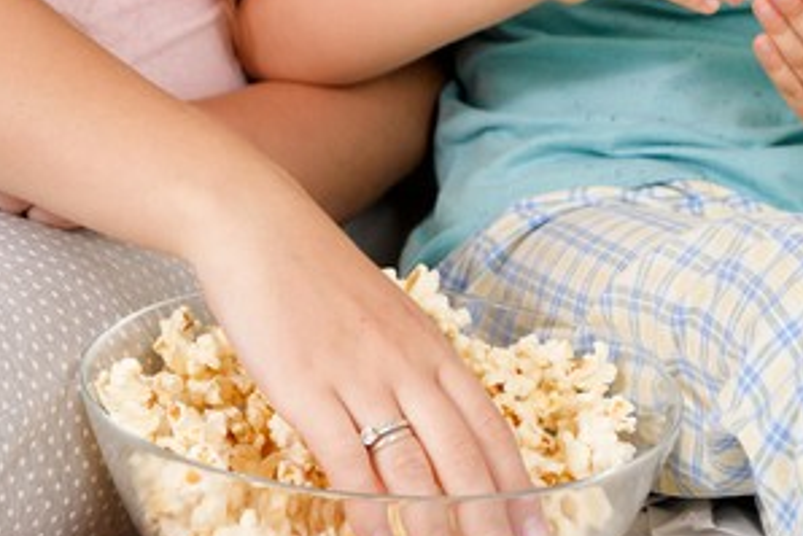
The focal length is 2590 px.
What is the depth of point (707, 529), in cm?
114.8
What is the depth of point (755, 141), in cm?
129.6
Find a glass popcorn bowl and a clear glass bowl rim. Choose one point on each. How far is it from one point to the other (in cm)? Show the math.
Glass popcorn bowl: at (308, 515), depth ≈ 99.9 cm
Clear glass bowl rim: at (386, 496), depth ≈ 97.6 cm
Gap across the image ≈ 3.1 cm
Depth gap = 99.9 − 97.6 = 2.3 cm
Distance = √(gap across the image² + depth gap²) = √(3.1² + 2.3²) = 3.9 cm
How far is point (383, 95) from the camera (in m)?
1.36
